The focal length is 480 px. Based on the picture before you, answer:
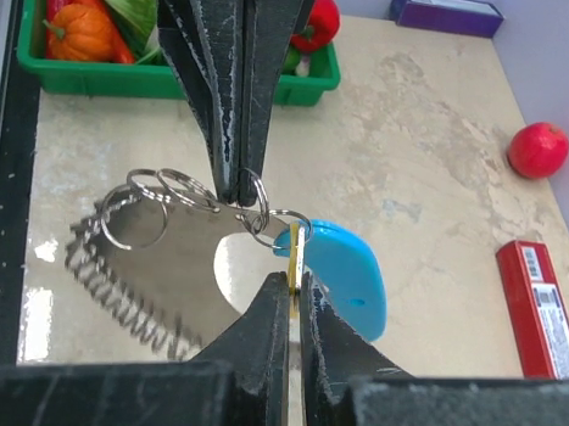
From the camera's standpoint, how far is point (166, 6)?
0.179m

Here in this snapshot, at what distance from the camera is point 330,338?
0.303 ft

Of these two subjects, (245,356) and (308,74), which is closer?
(245,356)

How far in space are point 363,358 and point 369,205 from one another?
542 mm

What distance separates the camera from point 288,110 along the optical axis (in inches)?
25.70

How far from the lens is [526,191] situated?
0.693 meters

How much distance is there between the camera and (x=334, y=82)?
24.10 inches

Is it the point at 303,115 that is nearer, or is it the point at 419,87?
the point at 303,115

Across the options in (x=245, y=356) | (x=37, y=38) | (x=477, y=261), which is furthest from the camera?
(x=477, y=261)

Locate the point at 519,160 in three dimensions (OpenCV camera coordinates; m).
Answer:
(0.340, -0.077, 0.681)

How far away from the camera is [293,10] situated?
5.75 inches

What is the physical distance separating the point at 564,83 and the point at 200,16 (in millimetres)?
714

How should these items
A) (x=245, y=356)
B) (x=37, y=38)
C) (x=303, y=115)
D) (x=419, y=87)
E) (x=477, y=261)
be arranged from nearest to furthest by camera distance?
1. (x=245, y=356)
2. (x=37, y=38)
3. (x=477, y=261)
4. (x=303, y=115)
5. (x=419, y=87)

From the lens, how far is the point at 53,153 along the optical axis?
1.782 ft

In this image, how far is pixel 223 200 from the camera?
0.531 feet

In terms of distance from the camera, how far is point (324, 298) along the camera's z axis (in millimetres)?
117

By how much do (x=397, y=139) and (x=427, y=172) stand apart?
62mm

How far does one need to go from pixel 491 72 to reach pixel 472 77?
46 millimetres

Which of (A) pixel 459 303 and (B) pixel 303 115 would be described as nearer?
(A) pixel 459 303

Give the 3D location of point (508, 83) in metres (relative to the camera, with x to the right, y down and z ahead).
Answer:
(0.376, -0.218, 0.794)

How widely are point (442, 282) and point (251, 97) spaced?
500 millimetres

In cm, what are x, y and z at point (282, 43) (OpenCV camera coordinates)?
(-0.1, -5.2, 14.9)

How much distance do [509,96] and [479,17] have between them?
146 millimetres
